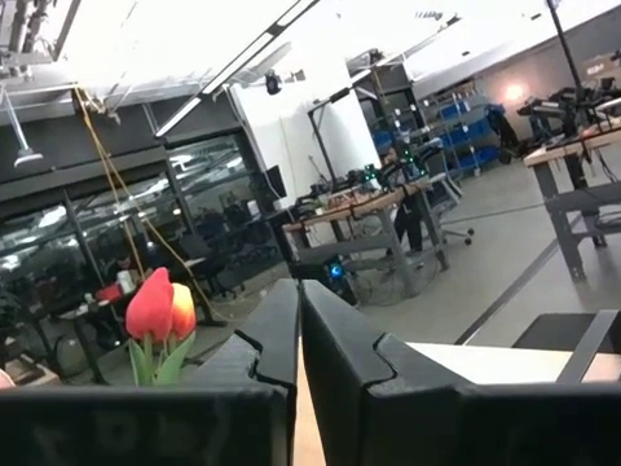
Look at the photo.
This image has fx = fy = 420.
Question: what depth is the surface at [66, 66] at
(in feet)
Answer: 10.9 ft.

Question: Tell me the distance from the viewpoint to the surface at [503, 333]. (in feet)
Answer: 8.1 ft.

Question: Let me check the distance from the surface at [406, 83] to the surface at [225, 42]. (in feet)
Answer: 9.2 ft.

